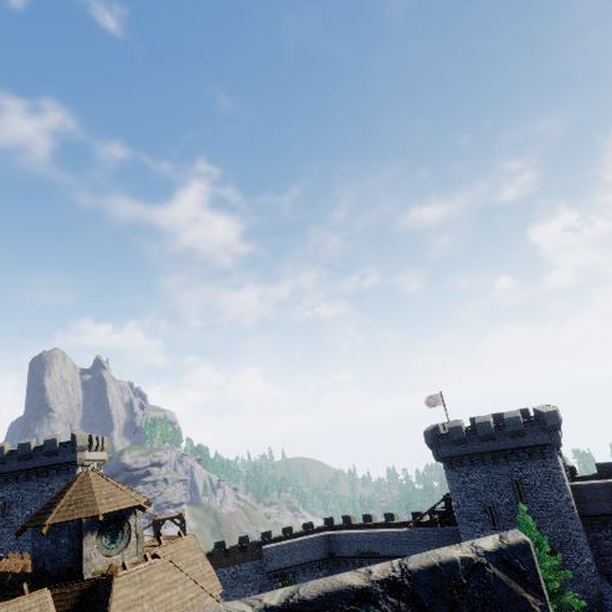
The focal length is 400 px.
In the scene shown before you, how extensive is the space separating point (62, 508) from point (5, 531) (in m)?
29.3

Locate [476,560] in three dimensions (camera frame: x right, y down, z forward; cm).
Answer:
(57, 86, 129)

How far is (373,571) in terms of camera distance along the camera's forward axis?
1241 millimetres

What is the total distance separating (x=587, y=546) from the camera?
32245mm

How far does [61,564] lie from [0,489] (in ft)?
99.0

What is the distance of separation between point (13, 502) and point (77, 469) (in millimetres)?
6596

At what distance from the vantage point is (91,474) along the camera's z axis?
21.5 m

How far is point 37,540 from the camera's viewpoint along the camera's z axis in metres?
18.7

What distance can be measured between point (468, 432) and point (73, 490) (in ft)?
109

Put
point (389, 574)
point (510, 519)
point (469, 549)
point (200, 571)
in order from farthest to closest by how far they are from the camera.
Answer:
point (510, 519), point (200, 571), point (469, 549), point (389, 574)

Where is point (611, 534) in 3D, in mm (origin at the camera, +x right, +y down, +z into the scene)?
(26171, 19889, 33653)

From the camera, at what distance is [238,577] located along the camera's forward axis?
43.8 meters

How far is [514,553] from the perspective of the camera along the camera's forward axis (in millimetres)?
1329

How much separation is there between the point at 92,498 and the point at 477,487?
109 feet

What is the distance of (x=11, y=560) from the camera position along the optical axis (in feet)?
85.7

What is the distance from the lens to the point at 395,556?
42.4m

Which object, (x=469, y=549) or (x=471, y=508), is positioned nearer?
(x=469, y=549)

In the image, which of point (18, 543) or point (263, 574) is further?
point (263, 574)

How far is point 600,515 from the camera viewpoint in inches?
1337

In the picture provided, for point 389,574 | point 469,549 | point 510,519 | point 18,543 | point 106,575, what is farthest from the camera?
point 18,543

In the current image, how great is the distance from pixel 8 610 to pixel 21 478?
100 ft

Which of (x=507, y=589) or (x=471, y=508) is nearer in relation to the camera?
(x=507, y=589)

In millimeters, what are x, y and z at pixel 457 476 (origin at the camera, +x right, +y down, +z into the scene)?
(14727, 16917, 38182)
